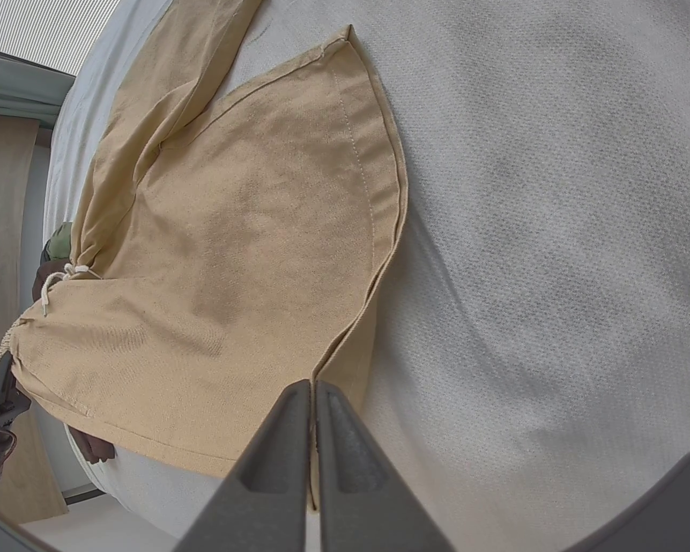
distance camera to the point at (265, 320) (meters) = 0.17
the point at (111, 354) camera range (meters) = 0.20
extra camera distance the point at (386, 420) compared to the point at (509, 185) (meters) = 0.03
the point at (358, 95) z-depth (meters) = 0.13
